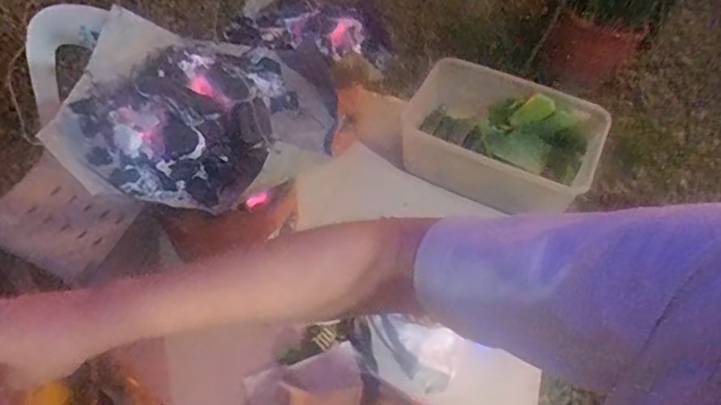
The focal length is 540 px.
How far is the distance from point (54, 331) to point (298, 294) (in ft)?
0.56

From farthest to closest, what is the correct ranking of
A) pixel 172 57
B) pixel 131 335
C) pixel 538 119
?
pixel 538 119
pixel 172 57
pixel 131 335

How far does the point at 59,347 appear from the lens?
36.6 cm

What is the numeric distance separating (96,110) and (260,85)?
0.600 ft

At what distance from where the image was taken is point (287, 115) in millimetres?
613

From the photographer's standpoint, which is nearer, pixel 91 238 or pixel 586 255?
pixel 586 255

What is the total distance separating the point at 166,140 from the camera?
565 mm

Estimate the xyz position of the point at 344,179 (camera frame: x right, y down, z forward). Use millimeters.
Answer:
(-26, -38, 876)

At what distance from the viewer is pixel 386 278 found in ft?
1.14

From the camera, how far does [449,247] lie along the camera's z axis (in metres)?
0.33

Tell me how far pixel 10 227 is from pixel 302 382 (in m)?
1.04

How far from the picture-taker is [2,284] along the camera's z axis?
1.64 metres

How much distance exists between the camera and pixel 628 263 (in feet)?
0.85

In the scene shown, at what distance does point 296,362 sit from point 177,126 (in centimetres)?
31.0

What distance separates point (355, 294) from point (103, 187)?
34.0cm

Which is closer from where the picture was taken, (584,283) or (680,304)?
(680,304)

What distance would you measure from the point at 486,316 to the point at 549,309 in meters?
0.04

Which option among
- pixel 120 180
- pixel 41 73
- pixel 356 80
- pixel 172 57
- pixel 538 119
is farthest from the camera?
pixel 41 73

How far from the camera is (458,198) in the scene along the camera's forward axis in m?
0.82

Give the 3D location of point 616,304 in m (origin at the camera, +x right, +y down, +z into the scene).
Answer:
(0.124, 0.049, 0.258)

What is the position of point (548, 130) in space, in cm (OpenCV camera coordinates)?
(30.3, -11.5, 86.1)

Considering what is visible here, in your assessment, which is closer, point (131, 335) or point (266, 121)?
point (131, 335)

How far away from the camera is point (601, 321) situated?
0.26 m
